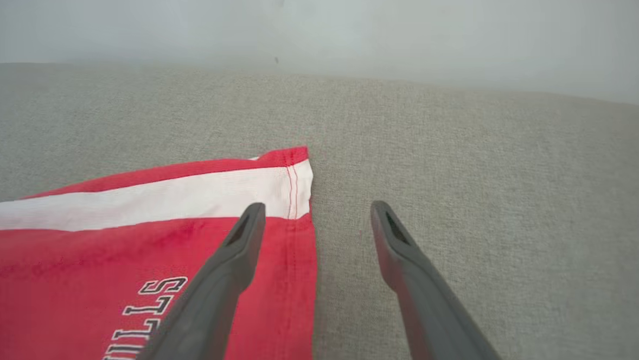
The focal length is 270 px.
range to the spot at pixel column 266, row 159: 21.0 cm
the spot at pixel column 543, row 36 to the spot at pixel column 50, row 311 dist: 57.1 cm
distance camera to the spot at pixel column 291, row 146: 22.7 cm
the spot at pixel column 543, row 36 camera depth: 34.7 cm
